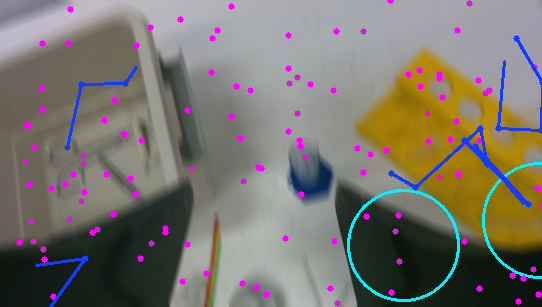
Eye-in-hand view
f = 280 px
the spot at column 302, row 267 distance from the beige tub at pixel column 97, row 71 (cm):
33.0
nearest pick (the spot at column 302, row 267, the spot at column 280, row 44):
spot at column 302, row 267
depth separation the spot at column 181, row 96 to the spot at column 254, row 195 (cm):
10.5
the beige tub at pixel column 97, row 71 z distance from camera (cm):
31.4
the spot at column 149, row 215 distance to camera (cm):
9.4
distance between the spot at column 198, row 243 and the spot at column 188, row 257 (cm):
2.1
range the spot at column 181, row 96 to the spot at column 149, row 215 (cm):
17.4
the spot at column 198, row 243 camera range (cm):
35.5
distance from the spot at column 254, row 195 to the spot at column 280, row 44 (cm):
20.9
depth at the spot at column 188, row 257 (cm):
35.4
